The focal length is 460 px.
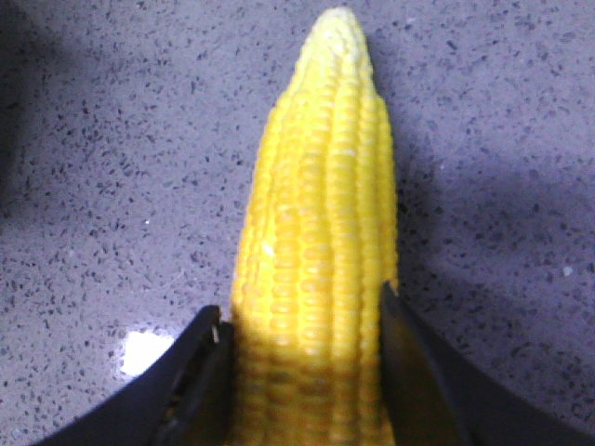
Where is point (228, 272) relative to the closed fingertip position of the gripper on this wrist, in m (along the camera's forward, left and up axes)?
(0.051, 0.027, 0.010)

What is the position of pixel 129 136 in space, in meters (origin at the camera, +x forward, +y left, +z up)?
(0.186, 0.067, 0.031)

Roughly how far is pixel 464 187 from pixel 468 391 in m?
0.102

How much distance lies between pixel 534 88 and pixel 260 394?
0.140 meters

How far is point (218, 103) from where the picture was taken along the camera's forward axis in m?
0.182

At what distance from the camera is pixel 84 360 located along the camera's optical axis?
169 mm

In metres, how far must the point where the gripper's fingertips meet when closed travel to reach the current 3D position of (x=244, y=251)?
0.027

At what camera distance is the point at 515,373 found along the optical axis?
0.478 ft

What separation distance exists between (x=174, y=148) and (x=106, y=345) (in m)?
0.078

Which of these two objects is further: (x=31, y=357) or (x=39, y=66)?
(x=39, y=66)

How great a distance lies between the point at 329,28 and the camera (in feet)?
0.472

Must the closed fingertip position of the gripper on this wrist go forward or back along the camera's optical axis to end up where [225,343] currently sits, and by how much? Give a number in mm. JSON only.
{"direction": "back", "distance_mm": 23}

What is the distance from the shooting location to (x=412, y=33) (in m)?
0.175

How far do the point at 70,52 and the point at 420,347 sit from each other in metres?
0.191

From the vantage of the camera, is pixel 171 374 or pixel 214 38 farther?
pixel 214 38

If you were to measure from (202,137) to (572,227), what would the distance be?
13.5 cm

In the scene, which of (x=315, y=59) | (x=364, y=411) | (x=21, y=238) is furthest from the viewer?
(x=21, y=238)

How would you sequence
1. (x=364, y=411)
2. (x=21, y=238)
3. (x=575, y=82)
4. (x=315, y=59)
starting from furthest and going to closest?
1. (x=21, y=238)
2. (x=575, y=82)
3. (x=315, y=59)
4. (x=364, y=411)

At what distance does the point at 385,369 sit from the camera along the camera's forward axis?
0.081m

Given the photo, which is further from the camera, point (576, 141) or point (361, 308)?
point (576, 141)

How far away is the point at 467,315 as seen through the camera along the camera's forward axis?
151mm

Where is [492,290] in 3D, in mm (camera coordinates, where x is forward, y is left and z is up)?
(152, -65, -26)

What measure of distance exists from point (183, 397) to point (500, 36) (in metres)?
0.163

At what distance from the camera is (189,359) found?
8.2 centimetres

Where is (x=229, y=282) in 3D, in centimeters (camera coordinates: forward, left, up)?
(16.6, 2.4, -2.5)

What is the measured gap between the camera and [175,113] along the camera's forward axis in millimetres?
185

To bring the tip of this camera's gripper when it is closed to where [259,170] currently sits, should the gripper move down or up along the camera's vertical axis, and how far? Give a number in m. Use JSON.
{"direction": "up", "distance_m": 0.044}
